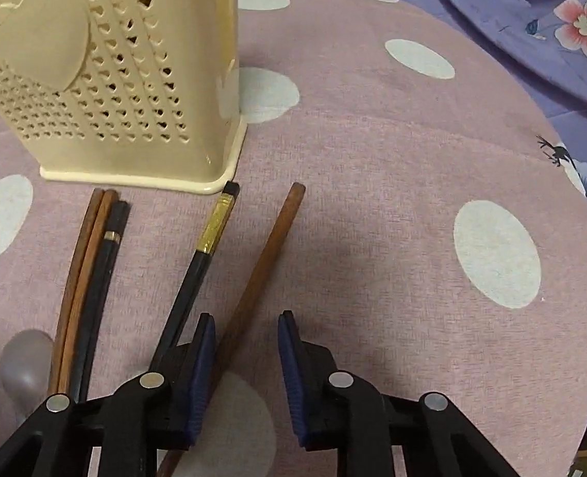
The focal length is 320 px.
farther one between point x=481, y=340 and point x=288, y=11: Point x=288, y=11.
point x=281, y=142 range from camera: 17.7 cm.
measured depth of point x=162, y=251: 14.0 cm.
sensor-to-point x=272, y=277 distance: 13.9 cm.
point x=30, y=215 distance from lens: 14.2 cm.
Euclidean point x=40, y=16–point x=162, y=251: 11.7 cm.
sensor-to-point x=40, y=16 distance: 6.1 cm.
